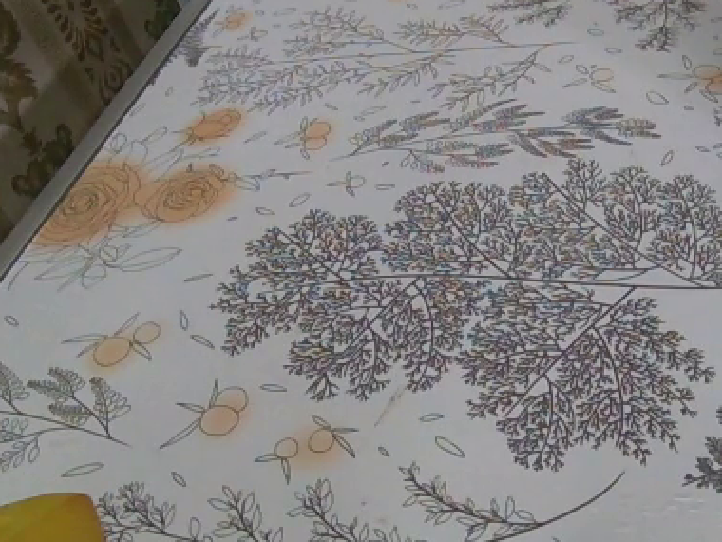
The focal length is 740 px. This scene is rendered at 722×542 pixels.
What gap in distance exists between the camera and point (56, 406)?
8.83 inches

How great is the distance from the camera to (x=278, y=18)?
13.76 inches

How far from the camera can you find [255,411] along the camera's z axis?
0.204 meters

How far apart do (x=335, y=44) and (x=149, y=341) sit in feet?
0.517

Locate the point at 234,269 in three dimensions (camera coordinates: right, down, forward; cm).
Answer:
(-3.9, -0.1, 24.3)

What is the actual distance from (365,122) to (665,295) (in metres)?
0.133

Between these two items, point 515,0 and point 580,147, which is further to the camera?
point 515,0

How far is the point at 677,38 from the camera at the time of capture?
0.266 metres

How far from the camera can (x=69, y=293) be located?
0.839ft

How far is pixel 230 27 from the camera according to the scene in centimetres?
35.4

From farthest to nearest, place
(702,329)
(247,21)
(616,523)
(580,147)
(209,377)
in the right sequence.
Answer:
1. (247,21)
2. (580,147)
3. (209,377)
4. (702,329)
5. (616,523)

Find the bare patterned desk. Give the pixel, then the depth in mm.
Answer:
(470, 272), 216 mm

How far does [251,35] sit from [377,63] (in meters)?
0.073

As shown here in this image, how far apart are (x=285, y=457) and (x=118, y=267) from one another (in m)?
0.103

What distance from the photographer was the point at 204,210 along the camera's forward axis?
0.876ft

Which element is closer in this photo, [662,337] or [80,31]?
[662,337]

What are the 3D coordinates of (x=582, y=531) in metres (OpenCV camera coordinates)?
(0.049, 0.057, 0.159)

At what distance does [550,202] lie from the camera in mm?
227
